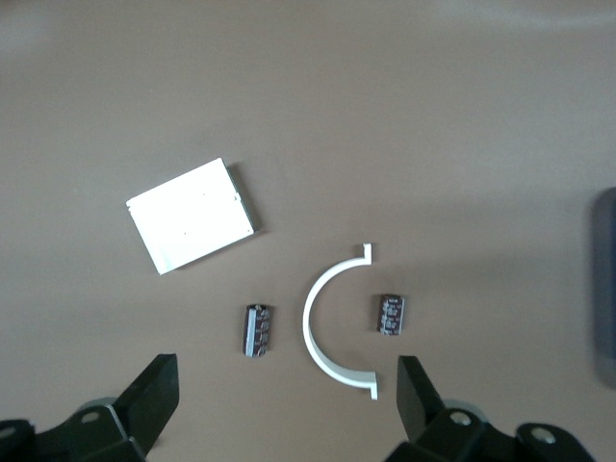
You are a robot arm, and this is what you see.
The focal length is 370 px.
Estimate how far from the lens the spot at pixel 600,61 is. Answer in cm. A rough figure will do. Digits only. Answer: 46
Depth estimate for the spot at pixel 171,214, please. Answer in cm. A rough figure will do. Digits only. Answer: 45
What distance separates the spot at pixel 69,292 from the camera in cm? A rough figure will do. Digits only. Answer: 51
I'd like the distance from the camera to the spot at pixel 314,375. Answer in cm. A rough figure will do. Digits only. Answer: 50
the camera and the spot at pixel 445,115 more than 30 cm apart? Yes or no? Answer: Yes.
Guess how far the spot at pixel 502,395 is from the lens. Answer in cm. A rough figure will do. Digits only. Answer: 49
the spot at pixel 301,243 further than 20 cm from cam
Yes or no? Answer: Yes.
